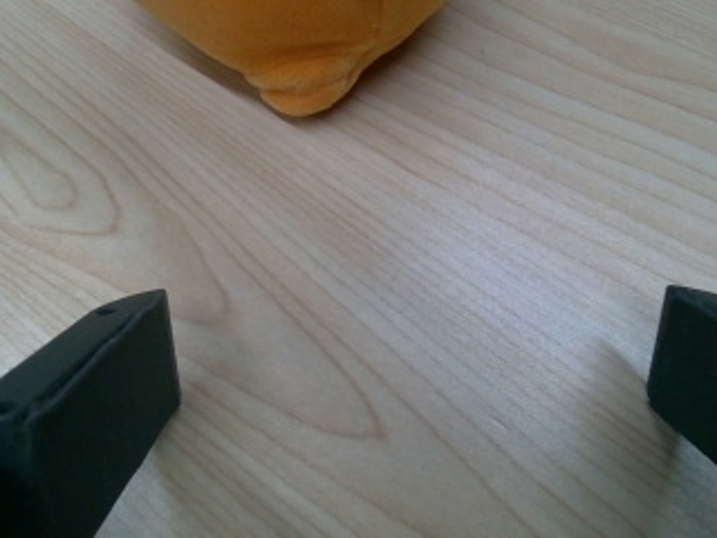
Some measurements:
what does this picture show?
it's a close view from a gripper over a pale wooden surface, with part of a soft orange object at the top edge.
What is the distance between the spot at pixel (191, 474) and the toy @ (299, 45), measured point to point? Measure in mm. Digits only.
90
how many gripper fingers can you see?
two of them
Estimate depth: the spot at pixel (473, 209). Measure in mm. Digits only.
115
Seen from the camera, which is farther off, the spot at pixel (95, 474) or the toy @ (299, 45)?
toy @ (299, 45)
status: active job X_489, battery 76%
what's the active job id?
the active job id is X_489.
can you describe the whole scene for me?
a light wood-grain surface fills most of the view, with a soft orange plush-looking thing partly visible at the top. two dark gripper fingers poke in from the lower left and the right edge. there's nothing between the fingers right now.
